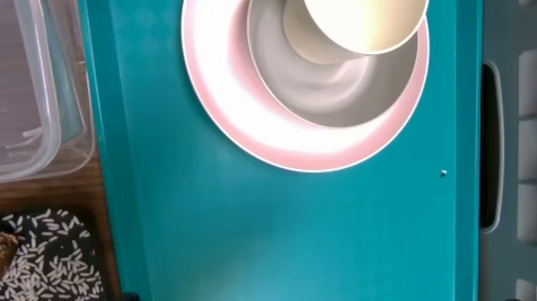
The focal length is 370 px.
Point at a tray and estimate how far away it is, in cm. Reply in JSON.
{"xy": [301, 274], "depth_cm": 30.8}
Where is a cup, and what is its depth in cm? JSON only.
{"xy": [351, 18], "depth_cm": 19.5}
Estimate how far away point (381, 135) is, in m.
0.293
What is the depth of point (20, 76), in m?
0.225
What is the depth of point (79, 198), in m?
0.249
